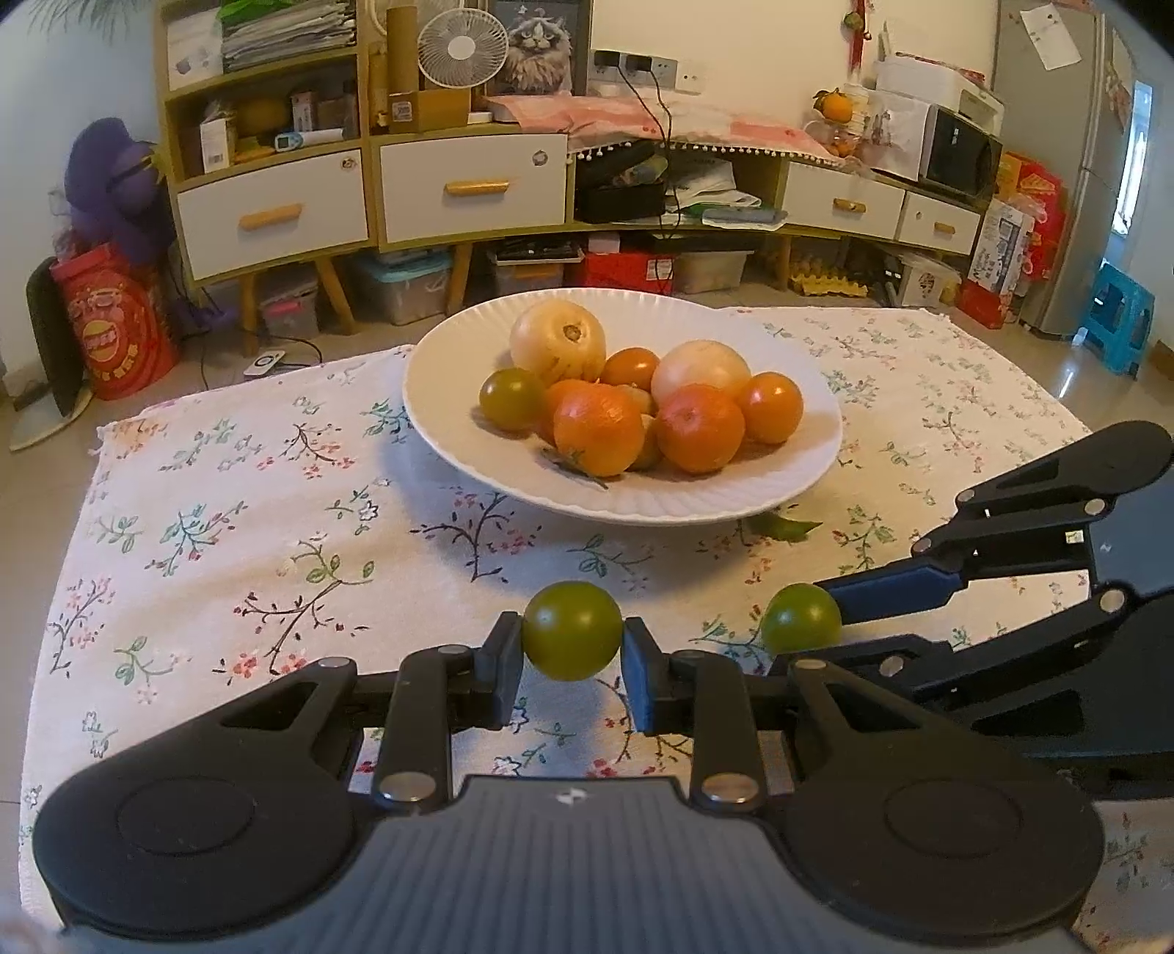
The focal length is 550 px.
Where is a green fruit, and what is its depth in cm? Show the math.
Location: (572, 627)
Edges: (572, 581), (572, 680)
Size in pixels = 680 - 581 = 99 px
Actual size ≈ 2.8 cm
Depth = focal length * actual size / size in pixels = 550 * 2.8 / 99 = 15.6 cm
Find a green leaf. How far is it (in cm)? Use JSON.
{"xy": [772, 528], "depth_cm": 23.9}
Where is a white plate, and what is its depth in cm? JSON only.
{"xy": [454, 359], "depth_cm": 26.6}
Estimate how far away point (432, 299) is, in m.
1.07
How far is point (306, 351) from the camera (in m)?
0.97
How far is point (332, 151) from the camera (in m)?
0.75
